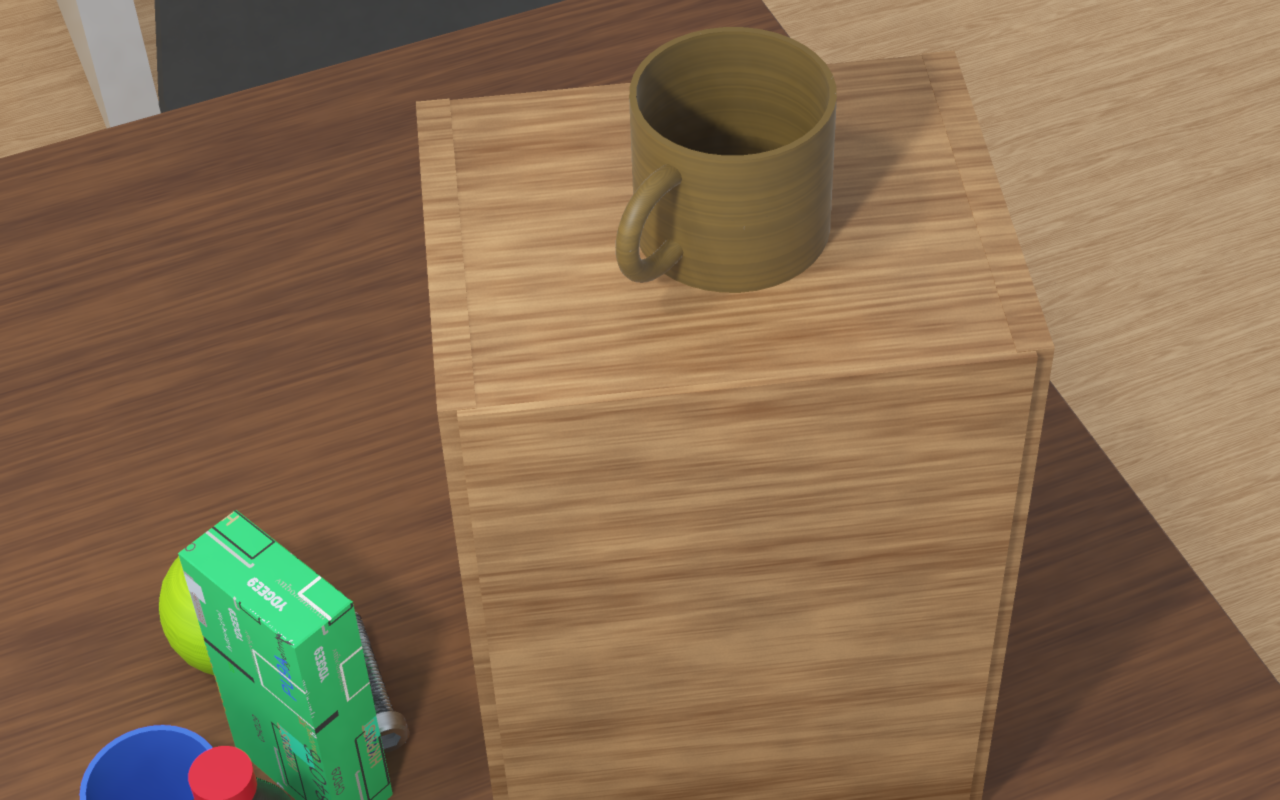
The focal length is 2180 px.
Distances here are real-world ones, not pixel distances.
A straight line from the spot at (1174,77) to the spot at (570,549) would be 197.7 centimetres long.
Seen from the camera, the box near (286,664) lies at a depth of 107.7 centimetres.
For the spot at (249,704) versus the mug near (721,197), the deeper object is the spot at (249,704).
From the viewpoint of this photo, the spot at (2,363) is 143.5 centimetres away.
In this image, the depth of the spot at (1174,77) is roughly 275.8 centimetres.
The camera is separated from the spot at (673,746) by 109.9 centimetres.
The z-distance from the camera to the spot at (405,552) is 131.8 centimetres.
